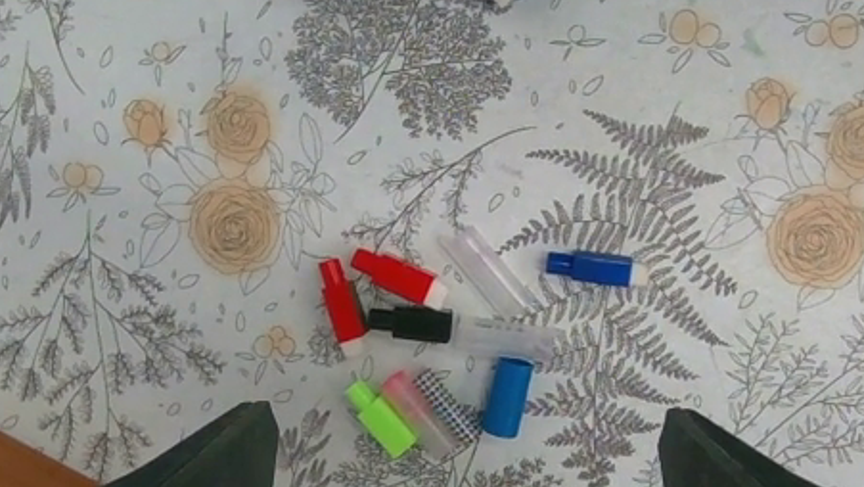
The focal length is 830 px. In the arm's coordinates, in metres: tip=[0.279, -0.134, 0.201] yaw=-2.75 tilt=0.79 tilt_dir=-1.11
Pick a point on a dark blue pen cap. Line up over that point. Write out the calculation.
Dark blue pen cap: at (510, 384)
Where the gripper would land: (510, 324)
Gap right in the image ~ 0.000 m
Gap up in the image ~ -0.023 m
Image right, in the arm's axes = (cos(yaw), sin(yaw)) = (cos(-2.75), sin(-2.75)) = (-0.924, -0.382)
Image up, in the arm's axes = (-sin(yaw), cos(yaw)) = (0.382, -0.924)
Move = gap right * image right + gap up * image up = 0.000 * (-0.924, -0.382) + (-0.023) * (0.382, -0.924) = (-0.009, 0.021) m
New position = tip + move = (0.279, -0.134) + (-0.009, 0.021) = (0.270, -0.113) m
Length of the move = sqrt((-0.009)**2 + 0.021**2) = 0.023 m
Lined up already (within 0.02 m)? 0.023 >= 0.02, so no
